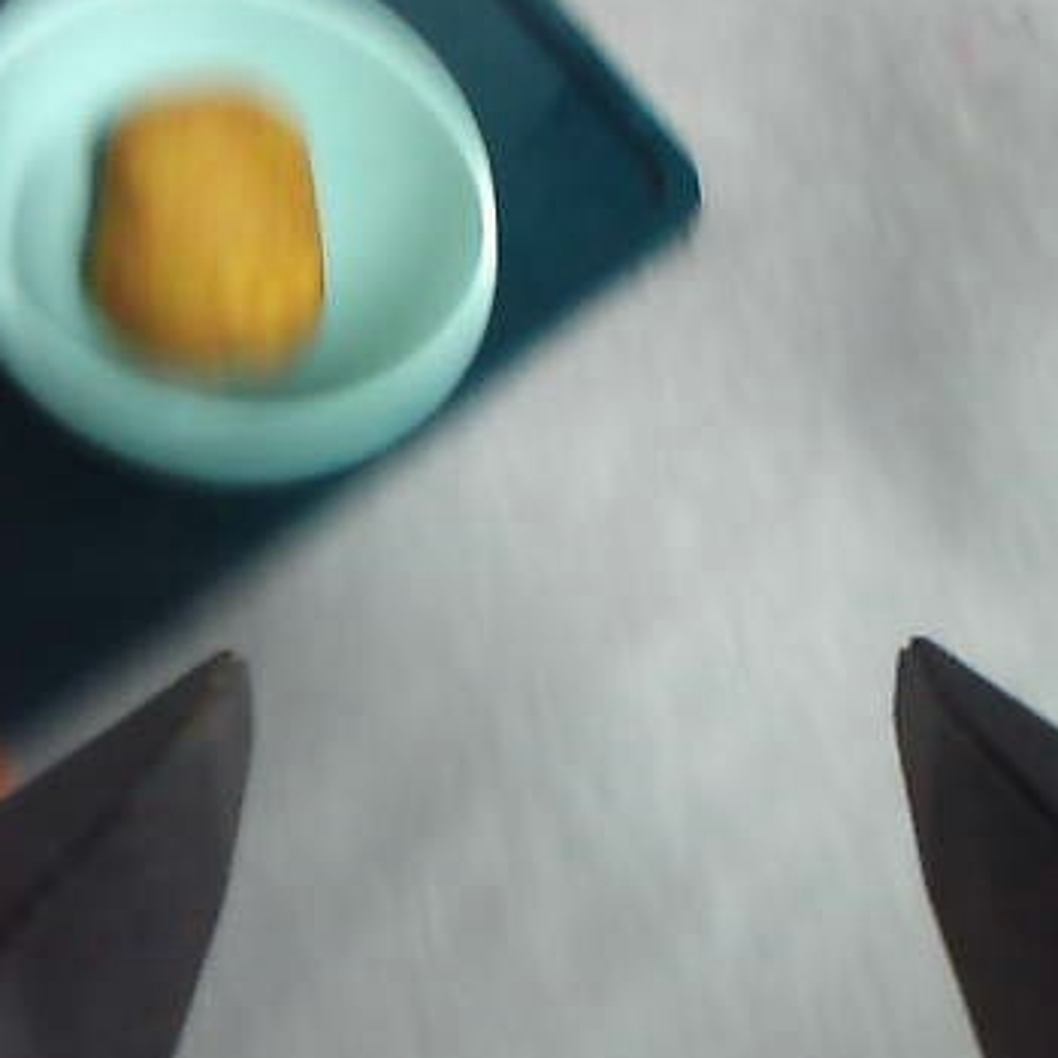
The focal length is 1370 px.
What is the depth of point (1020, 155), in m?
0.50
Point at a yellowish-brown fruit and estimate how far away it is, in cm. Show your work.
Location: (204, 270)
Endpoints: (205, 89), (205, 373)
Span in the image = 373 - 89 = 284 px
True span ≈ 7.3 cm
Depth = focal length · true span / span in the image = 1370 · 7.3 / 284 = 35.2 cm
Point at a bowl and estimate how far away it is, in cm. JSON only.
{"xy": [143, 13], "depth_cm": 33.9}
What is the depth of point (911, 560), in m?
0.41
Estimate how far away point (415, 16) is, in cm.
42.1
